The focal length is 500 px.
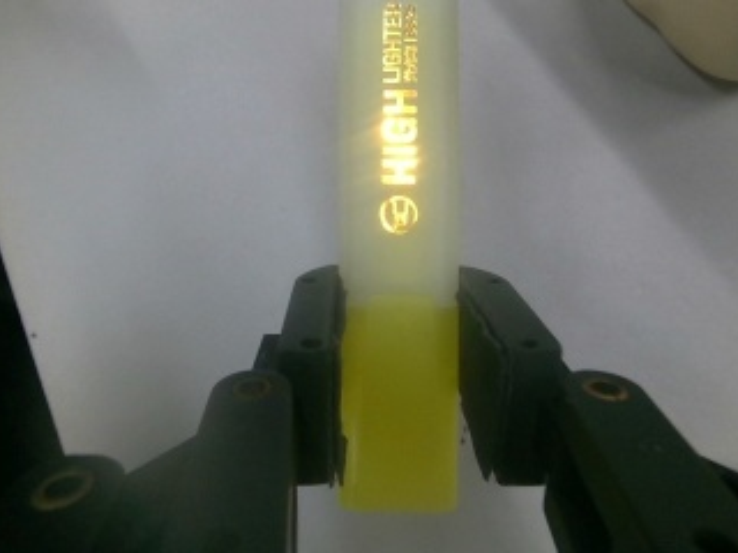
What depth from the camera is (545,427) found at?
0.226 ft

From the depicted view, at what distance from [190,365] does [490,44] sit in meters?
0.135

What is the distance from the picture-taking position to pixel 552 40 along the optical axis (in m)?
0.155

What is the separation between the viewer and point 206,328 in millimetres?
151

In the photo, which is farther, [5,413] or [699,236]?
[5,413]

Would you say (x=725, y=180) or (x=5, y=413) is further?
(x=5, y=413)

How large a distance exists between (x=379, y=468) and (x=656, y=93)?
136 millimetres

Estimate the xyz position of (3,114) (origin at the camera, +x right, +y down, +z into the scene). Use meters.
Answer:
(-0.132, -0.059, 0.175)

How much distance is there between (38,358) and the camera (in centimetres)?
15.5

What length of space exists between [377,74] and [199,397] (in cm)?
10.7

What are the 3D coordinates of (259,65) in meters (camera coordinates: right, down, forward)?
(-0.037, -0.071, 0.167)

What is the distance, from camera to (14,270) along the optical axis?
16.2 cm

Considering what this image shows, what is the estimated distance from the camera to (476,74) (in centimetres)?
15.6

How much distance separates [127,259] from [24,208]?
1.77 inches

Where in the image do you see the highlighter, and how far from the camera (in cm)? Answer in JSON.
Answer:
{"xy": [400, 173], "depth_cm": 8.3}

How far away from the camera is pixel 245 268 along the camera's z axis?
15.3cm

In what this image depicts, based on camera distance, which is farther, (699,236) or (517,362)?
(699,236)

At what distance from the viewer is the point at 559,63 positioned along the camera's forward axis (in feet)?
0.503
